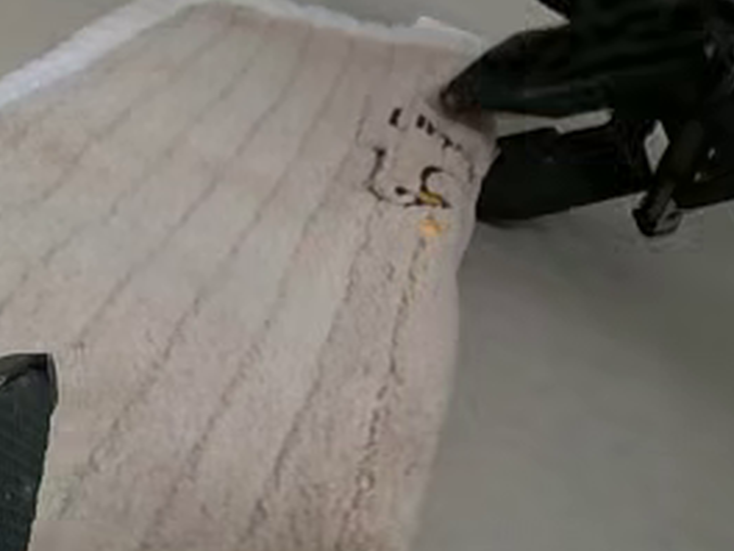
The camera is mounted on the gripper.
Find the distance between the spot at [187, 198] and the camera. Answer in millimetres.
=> Approximately 257 mm.
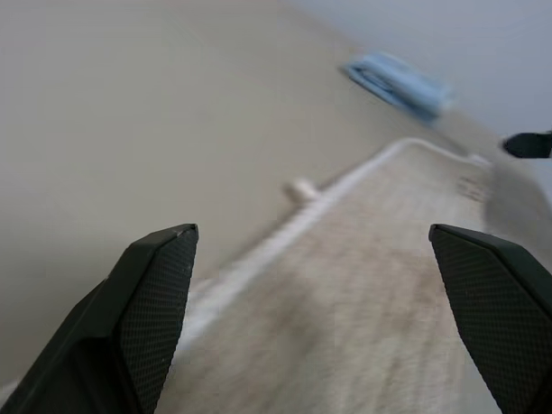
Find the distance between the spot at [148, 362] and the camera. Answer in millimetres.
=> Approximately 68 mm.
